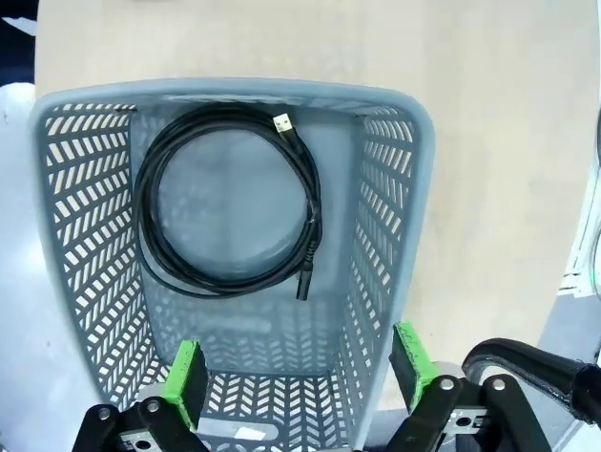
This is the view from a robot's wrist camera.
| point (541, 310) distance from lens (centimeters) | 35.8 |
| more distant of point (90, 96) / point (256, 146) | point (256, 146) |
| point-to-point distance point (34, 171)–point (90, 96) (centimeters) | 5.7 |
